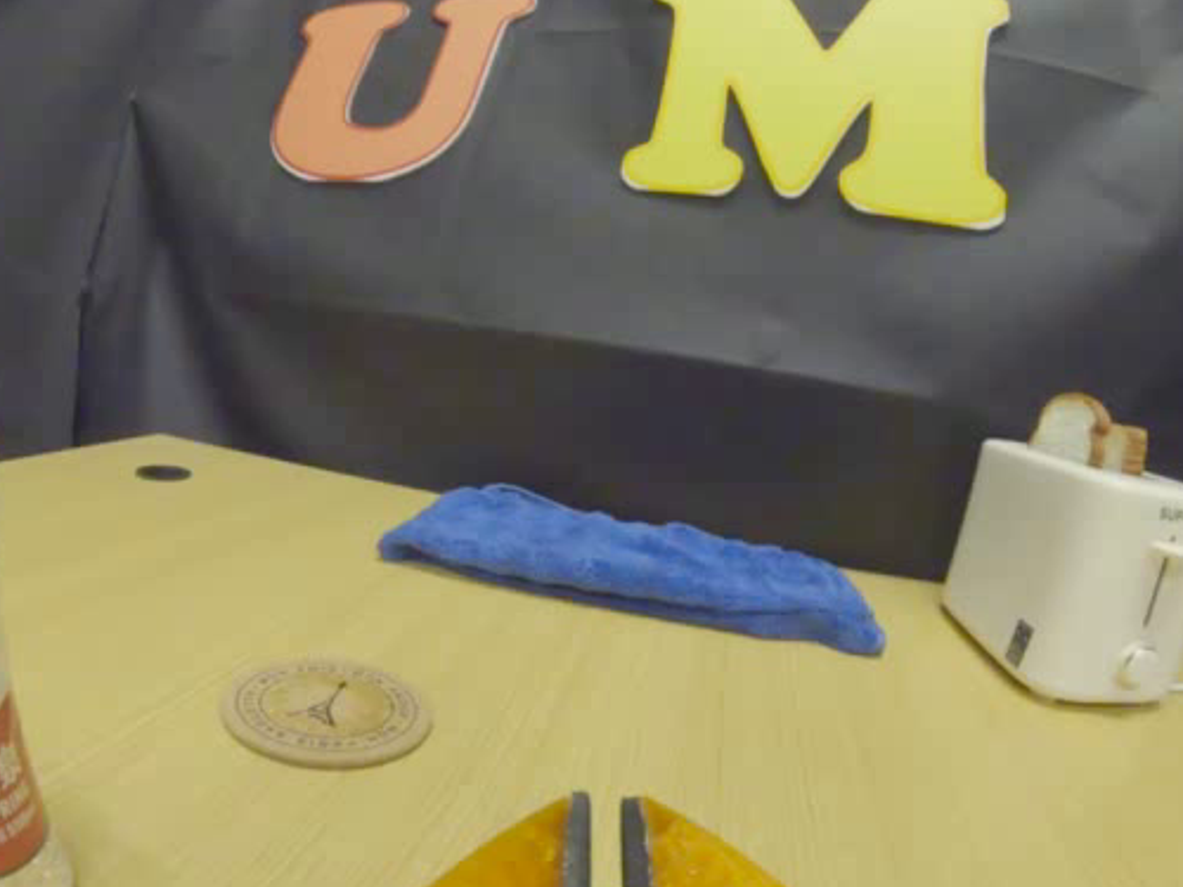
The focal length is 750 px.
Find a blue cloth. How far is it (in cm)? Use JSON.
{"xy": [677, 573], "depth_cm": 53.5}
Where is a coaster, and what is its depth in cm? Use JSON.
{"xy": [332, 715], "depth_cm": 29.0}
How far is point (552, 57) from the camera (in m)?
0.675
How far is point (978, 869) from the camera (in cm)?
23.8
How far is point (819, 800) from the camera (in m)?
0.288
